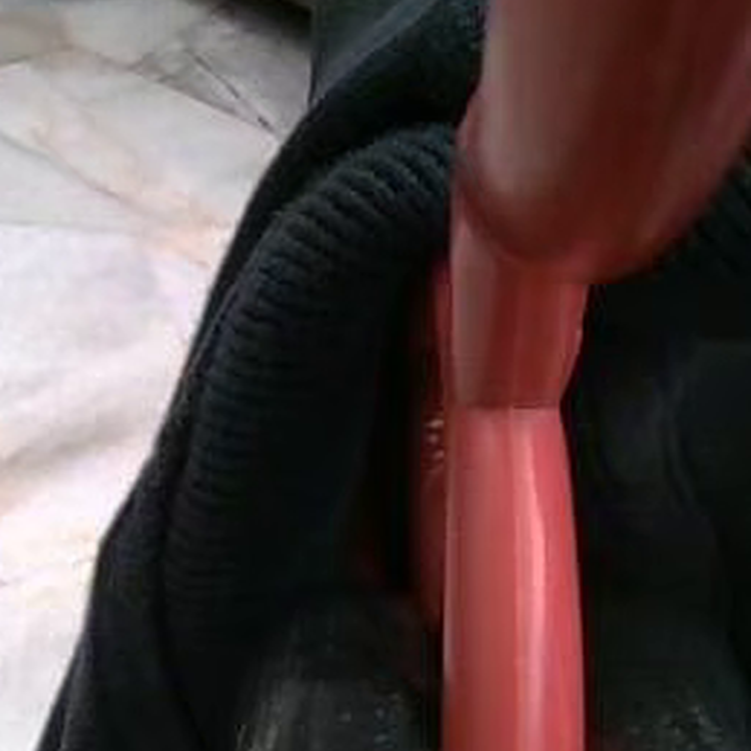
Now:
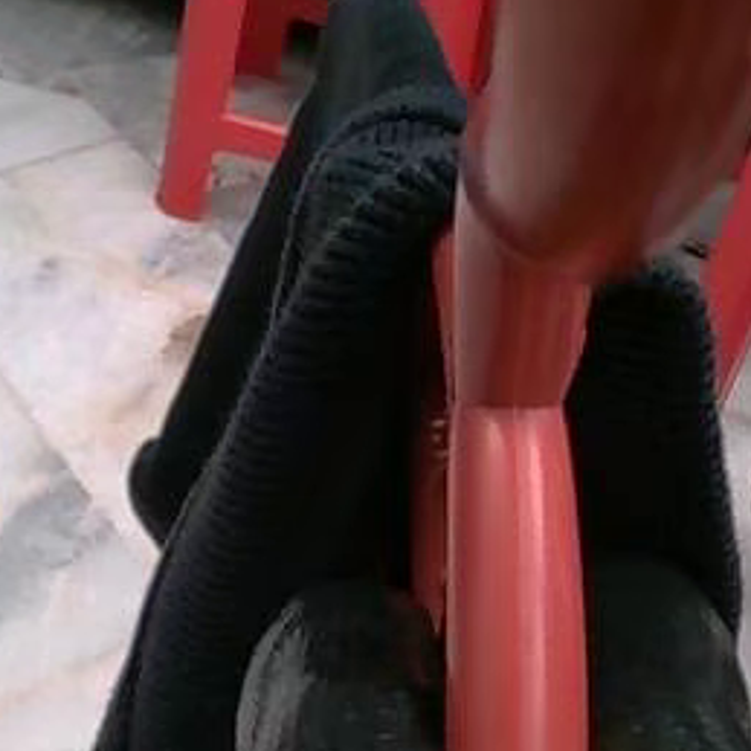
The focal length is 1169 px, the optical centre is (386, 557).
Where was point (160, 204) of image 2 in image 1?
hidden
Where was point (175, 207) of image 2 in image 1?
hidden
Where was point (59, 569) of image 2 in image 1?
hidden
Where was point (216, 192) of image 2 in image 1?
hidden
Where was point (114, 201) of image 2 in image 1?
hidden
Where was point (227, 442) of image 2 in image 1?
on the gripper
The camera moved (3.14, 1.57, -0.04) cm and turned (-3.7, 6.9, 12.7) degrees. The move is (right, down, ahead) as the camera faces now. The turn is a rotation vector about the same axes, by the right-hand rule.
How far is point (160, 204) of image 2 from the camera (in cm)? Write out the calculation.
Same point in image 1: hidden, so can't triangulate
Estimated depth ≈ 132.5 cm
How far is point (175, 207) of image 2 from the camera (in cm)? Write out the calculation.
Same point in image 1: hidden, so can't triangulate
Estimated depth ≈ 132.5 cm
